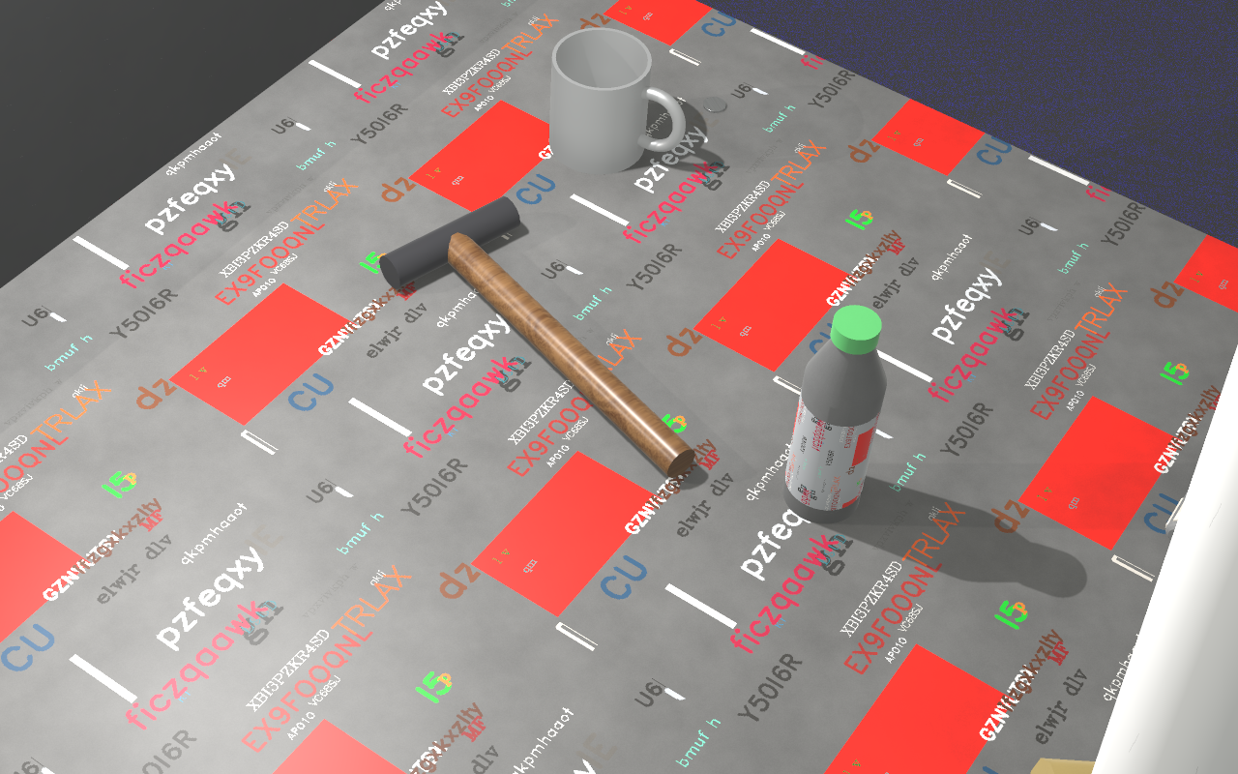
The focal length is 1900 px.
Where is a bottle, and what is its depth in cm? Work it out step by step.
Position in the image: (837, 420)
Edges: (798, 406), (877, 422)
Size in pixels = √((877 − 798)² + (422 − 406)²) = 81 px
Physical size ≈ 5.1 cm
Distance = focal length × physical size / size in pixels = 1900 × 5.1 / 81 = 119.6 cm
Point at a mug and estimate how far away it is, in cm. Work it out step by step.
Position in the image: (604, 115)
Edges: (617, 30), (617, 171)
Size in pixels = 171 − 30 = 141 px
Physical size ≈ 11.0 cm
Distance = focal length × physical size / size in pixels = 1900 × 11.0 / 141 = 148.2 cm
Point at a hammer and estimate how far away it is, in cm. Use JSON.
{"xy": [535, 323], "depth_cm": 135.1}
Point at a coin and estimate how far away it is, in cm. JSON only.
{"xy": [714, 104], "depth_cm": 155.7}
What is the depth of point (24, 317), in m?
1.361
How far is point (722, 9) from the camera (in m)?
2.753
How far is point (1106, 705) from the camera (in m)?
1.191
